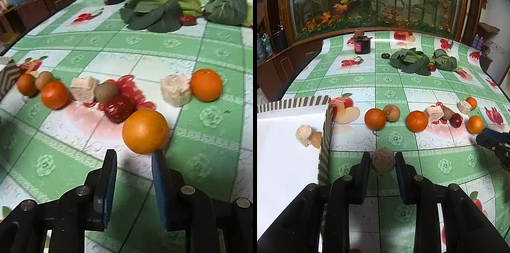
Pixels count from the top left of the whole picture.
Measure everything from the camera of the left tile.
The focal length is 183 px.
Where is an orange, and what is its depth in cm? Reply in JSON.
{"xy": [145, 131], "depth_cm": 12.2}
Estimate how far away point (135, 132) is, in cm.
12.4
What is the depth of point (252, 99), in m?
0.151
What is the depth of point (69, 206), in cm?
6.7
